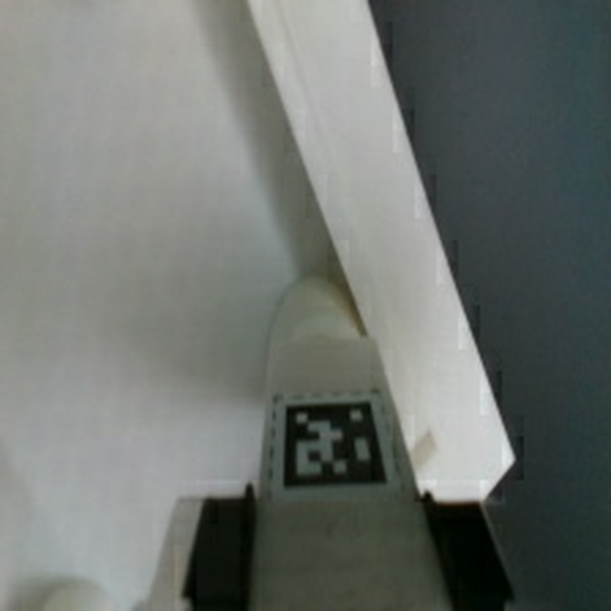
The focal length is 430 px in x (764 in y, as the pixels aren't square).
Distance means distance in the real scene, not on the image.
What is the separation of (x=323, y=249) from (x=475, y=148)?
5.8 cm

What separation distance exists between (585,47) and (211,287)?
0.461 feet

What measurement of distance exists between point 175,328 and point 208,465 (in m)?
0.032

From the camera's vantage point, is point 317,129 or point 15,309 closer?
point 317,129

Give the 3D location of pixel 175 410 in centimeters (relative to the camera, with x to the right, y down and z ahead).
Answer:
(-4.9, 2.3, 15.9)

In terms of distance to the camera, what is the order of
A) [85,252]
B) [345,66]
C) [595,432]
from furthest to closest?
[595,432], [85,252], [345,66]

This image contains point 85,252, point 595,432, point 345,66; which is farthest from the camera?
point 595,432

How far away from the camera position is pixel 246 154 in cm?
14.5

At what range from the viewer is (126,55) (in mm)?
137

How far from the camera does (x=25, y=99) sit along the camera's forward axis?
0.136 meters

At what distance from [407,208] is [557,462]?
107 mm

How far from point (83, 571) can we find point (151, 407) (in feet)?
0.156

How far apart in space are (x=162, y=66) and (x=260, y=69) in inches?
1.23

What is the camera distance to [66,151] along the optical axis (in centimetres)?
14.0

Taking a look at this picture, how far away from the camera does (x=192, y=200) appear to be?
0.146 m

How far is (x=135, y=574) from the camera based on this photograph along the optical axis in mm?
168

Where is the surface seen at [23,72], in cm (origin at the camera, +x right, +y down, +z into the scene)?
(-9.0, -4.0, 13.5)

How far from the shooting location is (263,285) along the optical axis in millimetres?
153

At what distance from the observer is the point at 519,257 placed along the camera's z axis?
0.535 feet

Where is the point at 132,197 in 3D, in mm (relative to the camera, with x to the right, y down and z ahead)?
(-59, -19, 144)

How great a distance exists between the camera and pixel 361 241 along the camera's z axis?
0.411ft

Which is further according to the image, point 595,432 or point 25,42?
point 595,432
